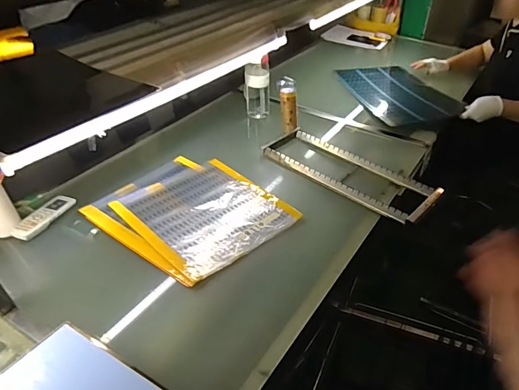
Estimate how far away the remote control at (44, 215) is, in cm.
95.7
